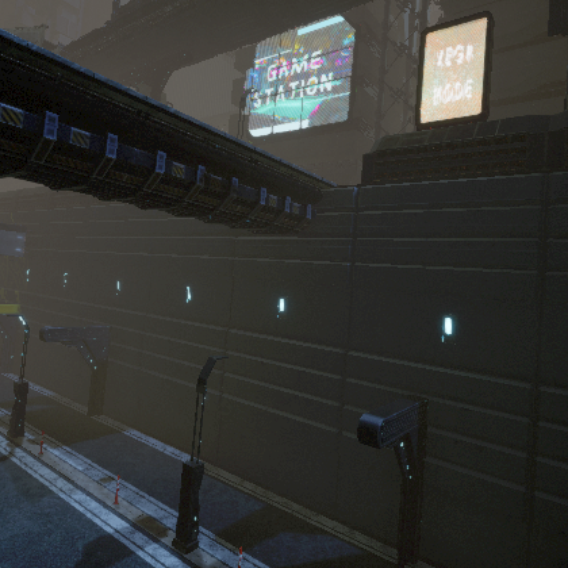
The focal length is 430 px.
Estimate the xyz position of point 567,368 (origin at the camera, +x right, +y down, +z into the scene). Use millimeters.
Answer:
(7682, 2260, 11793)

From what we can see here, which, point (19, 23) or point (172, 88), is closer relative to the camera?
point (172, 88)

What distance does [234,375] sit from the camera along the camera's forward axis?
19.0 m

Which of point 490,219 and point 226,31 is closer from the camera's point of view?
point 490,219

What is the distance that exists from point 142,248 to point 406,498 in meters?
17.3

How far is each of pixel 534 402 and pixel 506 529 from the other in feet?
12.0

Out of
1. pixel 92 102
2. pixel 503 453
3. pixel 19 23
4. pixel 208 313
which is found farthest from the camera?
pixel 19 23

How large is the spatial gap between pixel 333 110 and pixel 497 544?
993 inches

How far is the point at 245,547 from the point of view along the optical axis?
544 inches

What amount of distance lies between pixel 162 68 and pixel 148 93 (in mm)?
2049

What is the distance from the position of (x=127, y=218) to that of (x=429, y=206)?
17.3 metres

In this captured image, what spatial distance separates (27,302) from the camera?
103ft

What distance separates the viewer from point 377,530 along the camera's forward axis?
14.9 m

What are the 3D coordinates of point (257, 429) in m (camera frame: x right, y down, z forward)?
(-1.08, 5.93, 18.21)

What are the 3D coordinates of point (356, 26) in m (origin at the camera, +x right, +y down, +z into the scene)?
(4.83, -17.28, 27.93)

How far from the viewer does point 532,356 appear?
12.3 metres

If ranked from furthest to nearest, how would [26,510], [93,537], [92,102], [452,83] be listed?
1. [452,83]
2. [26,510]
3. [93,537]
4. [92,102]

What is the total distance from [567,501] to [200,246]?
53.5 feet

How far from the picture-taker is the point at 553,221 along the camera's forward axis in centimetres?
1189

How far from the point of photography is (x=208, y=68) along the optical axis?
4388 centimetres

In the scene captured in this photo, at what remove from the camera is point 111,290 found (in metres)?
25.3

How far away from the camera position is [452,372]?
13.4m

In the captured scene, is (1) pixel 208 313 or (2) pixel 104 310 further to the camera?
(2) pixel 104 310
